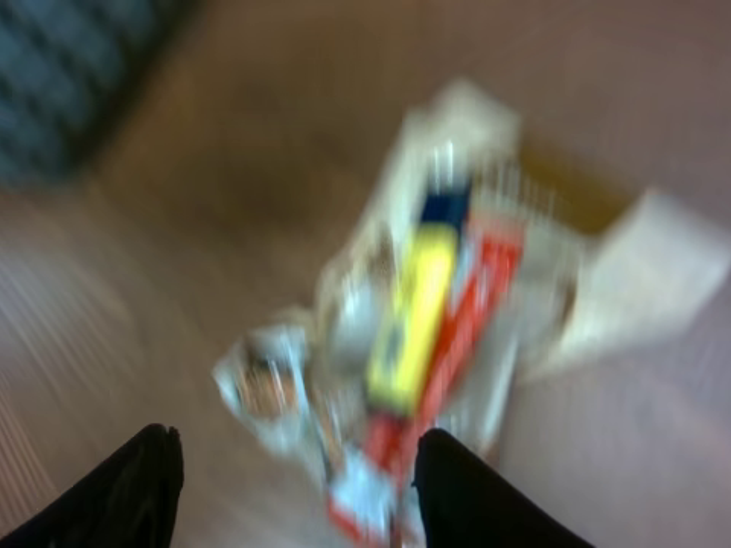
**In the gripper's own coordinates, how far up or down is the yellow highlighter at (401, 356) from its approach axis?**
Go 5.3 cm down.

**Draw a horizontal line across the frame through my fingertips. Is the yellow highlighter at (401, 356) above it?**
Yes.

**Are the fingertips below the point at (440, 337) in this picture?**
Yes.

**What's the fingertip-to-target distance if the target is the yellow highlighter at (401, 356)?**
13.1 cm in a straight line.

